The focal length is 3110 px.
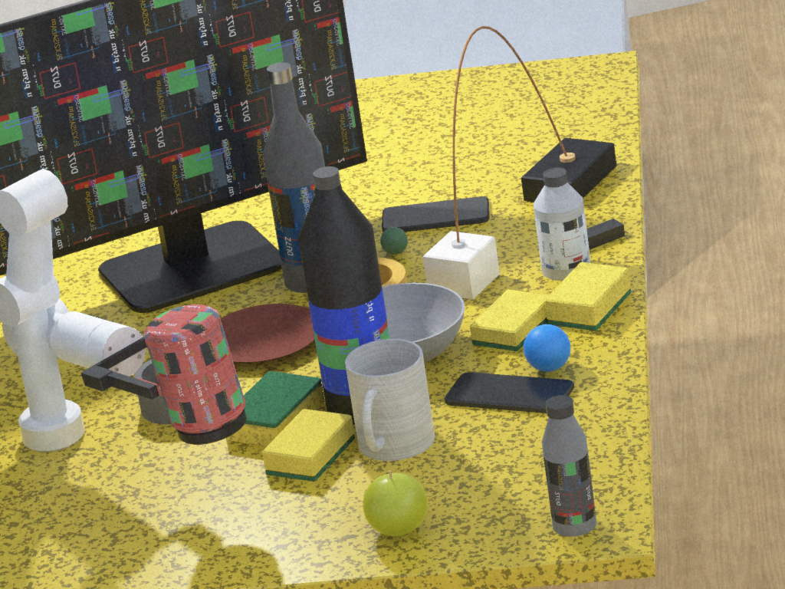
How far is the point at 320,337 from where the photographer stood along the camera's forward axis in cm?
364.8

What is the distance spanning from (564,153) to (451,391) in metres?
0.578

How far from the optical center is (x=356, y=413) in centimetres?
359.3

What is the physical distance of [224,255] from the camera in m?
4.117

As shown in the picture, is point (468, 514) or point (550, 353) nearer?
point (468, 514)

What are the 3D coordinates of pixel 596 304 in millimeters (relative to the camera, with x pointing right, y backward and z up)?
(249, -3800, -12)

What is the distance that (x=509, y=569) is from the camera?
336.0cm

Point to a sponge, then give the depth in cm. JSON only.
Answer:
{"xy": [588, 296], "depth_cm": 381.7}

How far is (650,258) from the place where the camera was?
547.6 cm

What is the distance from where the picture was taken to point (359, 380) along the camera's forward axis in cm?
355.9

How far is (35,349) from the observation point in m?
3.675

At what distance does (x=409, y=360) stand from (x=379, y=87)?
102.6 cm

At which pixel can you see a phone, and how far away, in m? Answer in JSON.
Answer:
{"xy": [436, 214], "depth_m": 4.146}

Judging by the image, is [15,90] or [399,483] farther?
[15,90]

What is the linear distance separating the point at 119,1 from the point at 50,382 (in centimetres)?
52.9

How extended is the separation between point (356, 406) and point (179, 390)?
240mm

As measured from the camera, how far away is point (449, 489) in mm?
3520

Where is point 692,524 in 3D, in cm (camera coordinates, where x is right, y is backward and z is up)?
(45.1, -467.5, -34.5)

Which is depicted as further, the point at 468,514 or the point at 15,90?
the point at 15,90
